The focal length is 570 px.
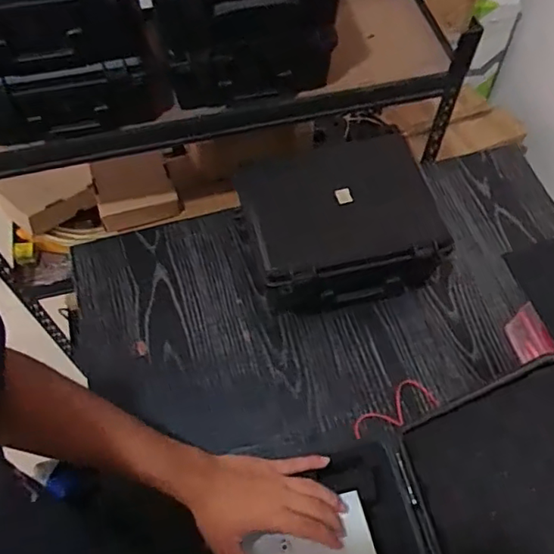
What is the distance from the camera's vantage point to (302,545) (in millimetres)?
633

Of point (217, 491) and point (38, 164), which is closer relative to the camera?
point (217, 491)

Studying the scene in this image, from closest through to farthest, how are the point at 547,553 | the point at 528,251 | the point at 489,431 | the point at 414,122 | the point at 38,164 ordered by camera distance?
the point at 547,553
the point at 489,431
the point at 528,251
the point at 38,164
the point at 414,122

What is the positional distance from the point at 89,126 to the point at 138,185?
29.7 centimetres

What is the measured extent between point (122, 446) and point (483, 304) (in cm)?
58.7

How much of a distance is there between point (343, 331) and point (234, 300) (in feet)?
0.557

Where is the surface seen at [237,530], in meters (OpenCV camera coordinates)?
(-0.041, 0.261, 0.590)

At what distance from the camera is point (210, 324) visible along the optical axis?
33.49 inches

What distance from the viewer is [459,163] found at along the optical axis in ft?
3.224

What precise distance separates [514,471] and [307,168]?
505 mm

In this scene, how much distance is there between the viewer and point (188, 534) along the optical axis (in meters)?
0.649

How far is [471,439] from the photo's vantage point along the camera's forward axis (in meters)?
0.605

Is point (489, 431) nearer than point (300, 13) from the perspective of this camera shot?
Yes

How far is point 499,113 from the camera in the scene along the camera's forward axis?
1620mm

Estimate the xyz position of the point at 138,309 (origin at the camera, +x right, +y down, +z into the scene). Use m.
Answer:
(-0.207, 0.048, 0.852)

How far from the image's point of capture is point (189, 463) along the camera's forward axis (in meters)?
0.611

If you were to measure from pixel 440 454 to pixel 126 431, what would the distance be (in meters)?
0.340

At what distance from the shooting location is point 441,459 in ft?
2.057

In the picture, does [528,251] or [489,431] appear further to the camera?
[528,251]

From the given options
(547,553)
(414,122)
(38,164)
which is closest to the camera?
(547,553)

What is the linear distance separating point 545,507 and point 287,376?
1.190ft

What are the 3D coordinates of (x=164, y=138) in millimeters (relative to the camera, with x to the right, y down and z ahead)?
(-179, -222, 912)

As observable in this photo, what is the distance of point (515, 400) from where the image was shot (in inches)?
22.53
